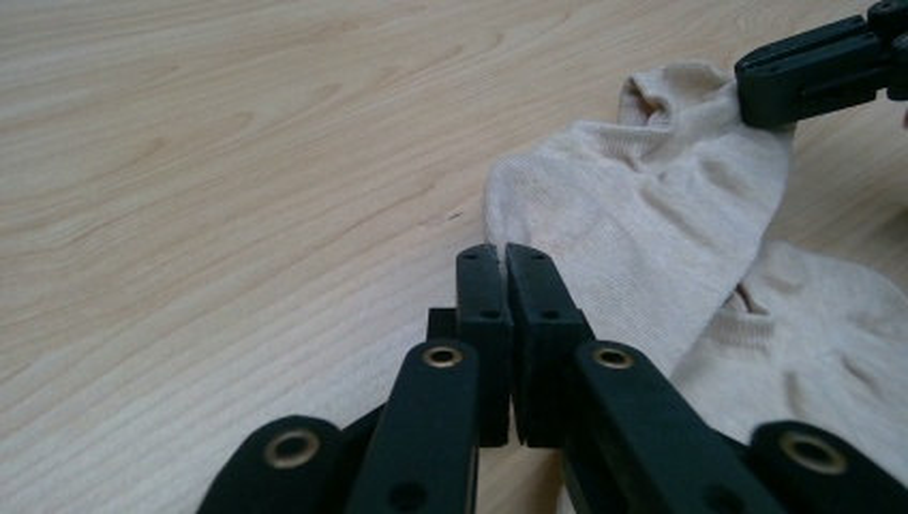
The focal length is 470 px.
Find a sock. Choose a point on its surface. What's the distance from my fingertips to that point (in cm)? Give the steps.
Where the fingertips would meet: pixel (496, 283), depth ≈ 11.2 cm
Sock: pixel (641, 198), depth ≈ 16.8 cm
Ahead = object depth − fingertip depth = 16.8 − 11.2 = 5.6 cm
Right of the fingertips ≈ 5.8 cm
Down from the fingertips ≈ -2.8 cm
Total distance = √(ahead² + right² + down²) = √(5.6² + 5.8² + (-2.8)²) = 8.5 cm
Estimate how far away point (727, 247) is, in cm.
15.1
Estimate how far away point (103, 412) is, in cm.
14.1
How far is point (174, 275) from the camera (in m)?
0.173
